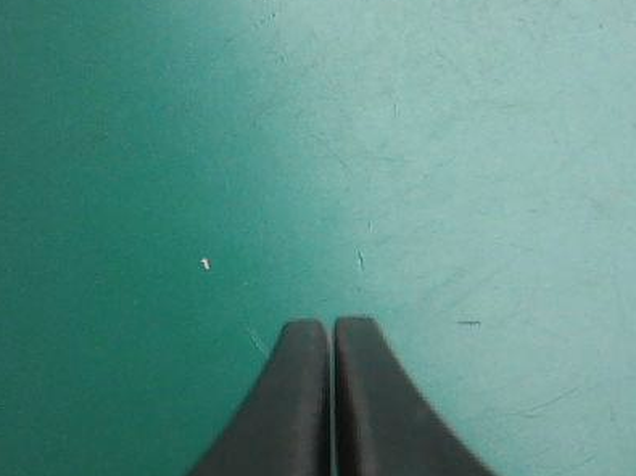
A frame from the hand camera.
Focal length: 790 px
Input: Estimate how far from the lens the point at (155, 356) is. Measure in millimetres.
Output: Maybe 334 millimetres.
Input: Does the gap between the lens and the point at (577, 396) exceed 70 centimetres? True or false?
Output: false
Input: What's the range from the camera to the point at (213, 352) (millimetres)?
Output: 332 millimetres, roughly.
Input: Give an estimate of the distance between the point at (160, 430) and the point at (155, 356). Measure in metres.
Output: Roughly 0.029 metres in a straight line.
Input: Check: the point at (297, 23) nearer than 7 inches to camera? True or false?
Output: false
